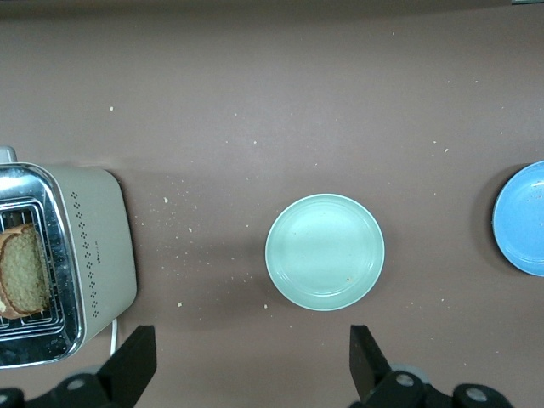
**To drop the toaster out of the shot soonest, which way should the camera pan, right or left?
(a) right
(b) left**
a

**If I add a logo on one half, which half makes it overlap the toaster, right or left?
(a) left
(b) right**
a

